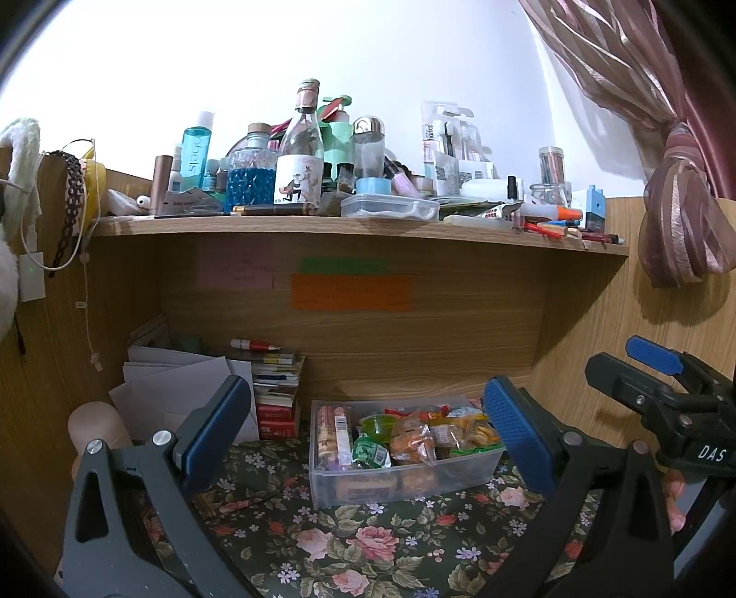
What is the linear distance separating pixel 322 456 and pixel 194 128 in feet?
1.494

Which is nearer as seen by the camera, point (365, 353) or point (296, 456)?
point (296, 456)

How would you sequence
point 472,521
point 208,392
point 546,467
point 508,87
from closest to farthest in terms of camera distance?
point 546,467, point 472,521, point 208,392, point 508,87

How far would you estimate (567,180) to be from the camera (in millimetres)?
465

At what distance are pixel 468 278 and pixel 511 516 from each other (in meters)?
0.404

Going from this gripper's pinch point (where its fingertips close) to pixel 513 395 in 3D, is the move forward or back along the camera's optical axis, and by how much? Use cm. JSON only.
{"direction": "back", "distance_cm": 4.9}

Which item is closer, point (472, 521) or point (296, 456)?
point (472, 521)

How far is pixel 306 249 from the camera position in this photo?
45.1 cm

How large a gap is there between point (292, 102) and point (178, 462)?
537 millimetres

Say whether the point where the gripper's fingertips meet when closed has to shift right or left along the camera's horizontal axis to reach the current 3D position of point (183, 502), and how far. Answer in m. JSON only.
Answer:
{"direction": "left", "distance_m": 0.040}

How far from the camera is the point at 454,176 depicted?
39.3 centimetres

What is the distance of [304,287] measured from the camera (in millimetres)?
464

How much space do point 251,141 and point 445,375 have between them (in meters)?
0.514

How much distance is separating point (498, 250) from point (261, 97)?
0.533m

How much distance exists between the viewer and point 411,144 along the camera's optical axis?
452 mm

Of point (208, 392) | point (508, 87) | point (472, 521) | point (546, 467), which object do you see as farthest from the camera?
point (508, 87)

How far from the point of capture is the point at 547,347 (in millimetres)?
513

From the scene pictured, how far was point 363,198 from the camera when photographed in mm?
230

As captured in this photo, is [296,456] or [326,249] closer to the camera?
[296,456]

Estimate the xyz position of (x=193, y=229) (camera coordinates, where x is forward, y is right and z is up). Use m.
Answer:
(0.225, -0.164, 0.065)

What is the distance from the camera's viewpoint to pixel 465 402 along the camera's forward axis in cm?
42.9

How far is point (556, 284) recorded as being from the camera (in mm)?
489

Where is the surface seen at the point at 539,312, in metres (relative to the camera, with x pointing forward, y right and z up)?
(0.536, 0.372, -0.031)

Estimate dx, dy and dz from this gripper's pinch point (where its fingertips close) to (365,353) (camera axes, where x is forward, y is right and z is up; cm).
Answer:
(37.2, -0.5, -6.3)

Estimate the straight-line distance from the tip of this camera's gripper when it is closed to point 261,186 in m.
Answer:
0.231

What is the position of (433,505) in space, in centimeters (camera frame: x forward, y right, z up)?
(28.5, 8.3, -26.5)

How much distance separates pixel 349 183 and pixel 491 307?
1.200 feet
